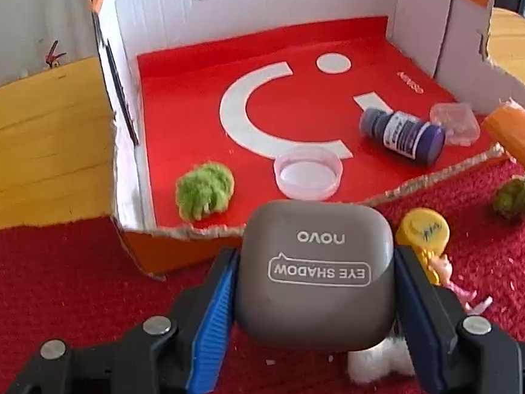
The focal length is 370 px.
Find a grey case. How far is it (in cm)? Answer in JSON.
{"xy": [316, 280], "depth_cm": 10.5}
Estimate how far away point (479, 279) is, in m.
0.191
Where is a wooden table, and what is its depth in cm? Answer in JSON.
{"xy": [14, 128], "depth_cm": 27.3}
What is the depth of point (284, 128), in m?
0.276
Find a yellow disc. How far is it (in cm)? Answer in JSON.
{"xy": [423, 235], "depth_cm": 19.9}
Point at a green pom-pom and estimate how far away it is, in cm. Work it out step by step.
Position in the image: (204, 193)
Edge pixels: (194, 168), (214, 214)
Span in pixels = sqrt((214 - 194)**2 + (214 - 168)**2) = 50 px
True span ~ 2.8 cm
Depth = focal length * true span / span in pixels = 370 * 2.8 / 50 = 20.7 cm
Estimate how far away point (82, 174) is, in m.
0.241
